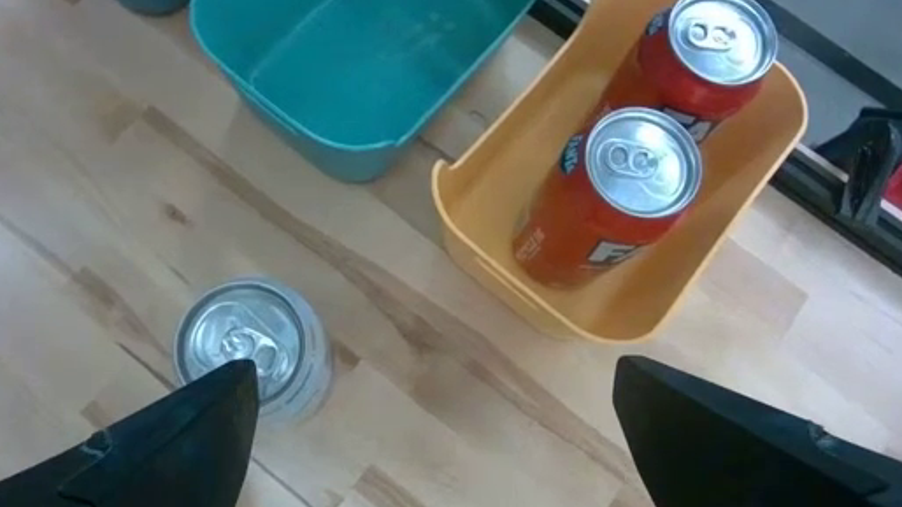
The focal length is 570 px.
**Question:** Do you need to move left to be aligned with the orange bin at (506, 207)?
**Answer:** no

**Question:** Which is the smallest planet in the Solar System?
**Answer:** Mercury

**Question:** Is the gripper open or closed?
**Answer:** The gripper is open, with a wide gap between its two black fingers.

**Question:** Along the gripper's forward direction, how far do the fingertips have left to the orange bin at (506, 207), in cm? Digits only.
**Answer:** 28.1

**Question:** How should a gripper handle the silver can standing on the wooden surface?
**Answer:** Grip it gently around its sides and keep it upright, so that the thin metal isn't dented.

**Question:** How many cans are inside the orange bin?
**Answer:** There are two cans in the orange bin.

